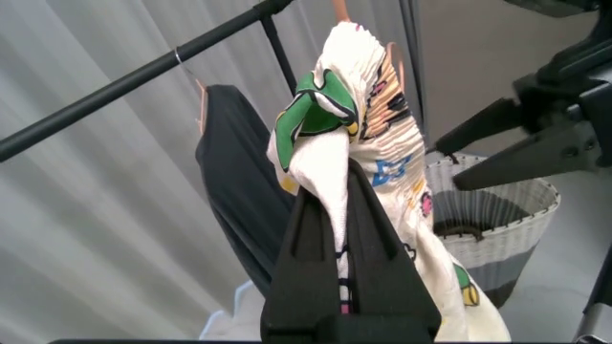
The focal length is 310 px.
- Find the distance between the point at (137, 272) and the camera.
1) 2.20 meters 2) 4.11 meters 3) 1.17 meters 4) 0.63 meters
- 3
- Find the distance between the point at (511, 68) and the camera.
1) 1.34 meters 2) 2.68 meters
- 1
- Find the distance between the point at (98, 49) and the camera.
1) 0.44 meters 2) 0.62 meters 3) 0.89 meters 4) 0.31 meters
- 3
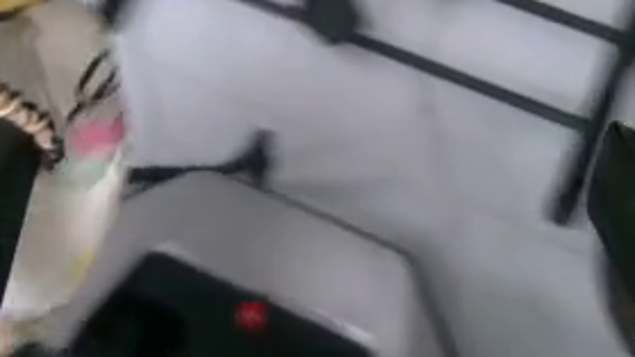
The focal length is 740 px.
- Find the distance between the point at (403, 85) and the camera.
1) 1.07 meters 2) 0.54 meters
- 1
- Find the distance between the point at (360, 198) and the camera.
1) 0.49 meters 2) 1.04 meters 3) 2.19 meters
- 2
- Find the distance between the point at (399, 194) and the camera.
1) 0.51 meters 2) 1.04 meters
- 2
